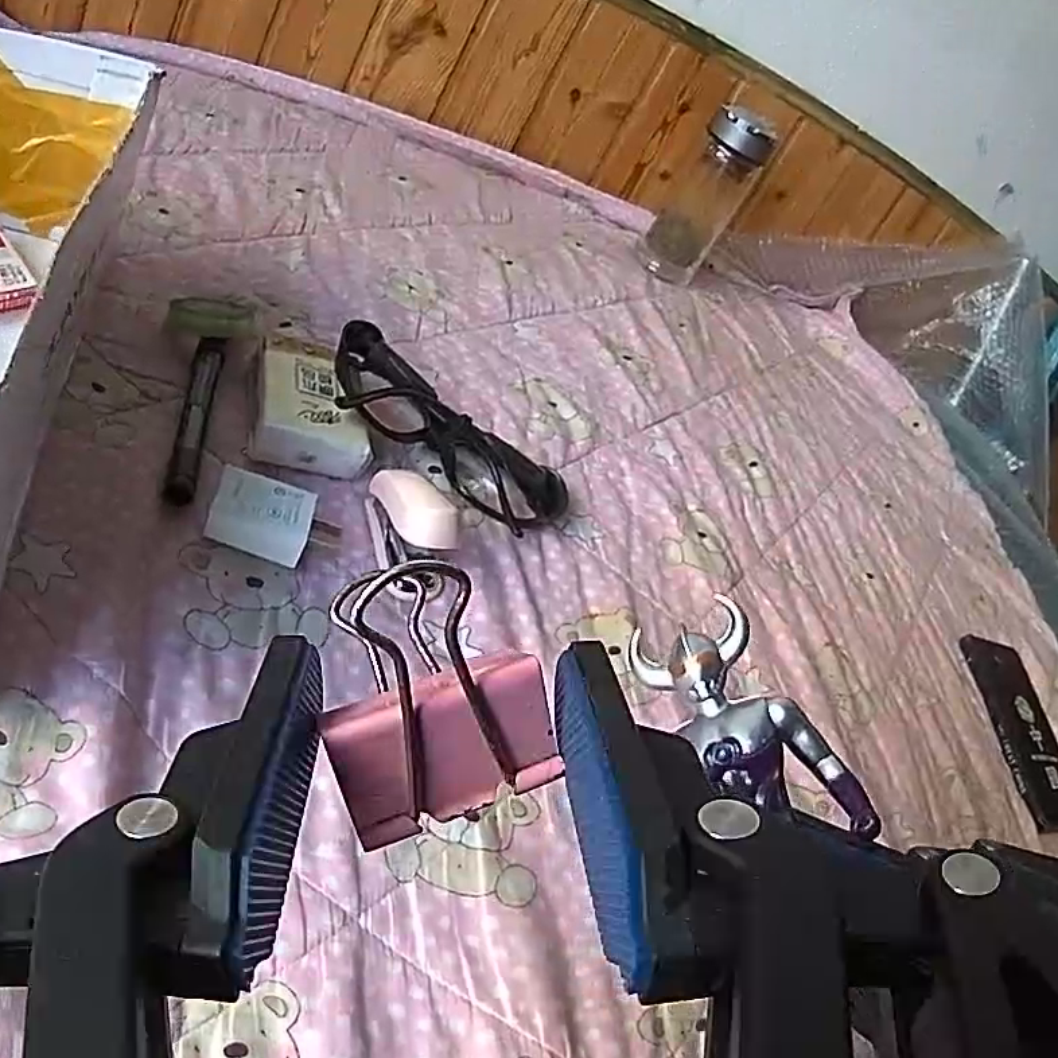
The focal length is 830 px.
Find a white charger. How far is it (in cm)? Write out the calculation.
Pixel: (261, 513)
Opposite edges: (211, 500), (310, 533)
Size in pixels = √((310 − 211)² + (533 − 500)²) = 104 px
Physical size ≈ 4.3 cm
Distance from the camera = focal length × physical size / size in pixels = 830 × 4.3 / 104 = 34.3 cm
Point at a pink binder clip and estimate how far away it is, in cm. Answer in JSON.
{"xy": [436, 739], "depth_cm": 11.4}
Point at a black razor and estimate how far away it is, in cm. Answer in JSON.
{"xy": [195, 396], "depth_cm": 38.2}
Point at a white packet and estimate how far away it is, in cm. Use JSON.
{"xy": [308, 411], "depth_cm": 38.7}
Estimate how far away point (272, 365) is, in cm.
40.0
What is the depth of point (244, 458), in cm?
38.2
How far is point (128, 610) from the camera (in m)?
0.296
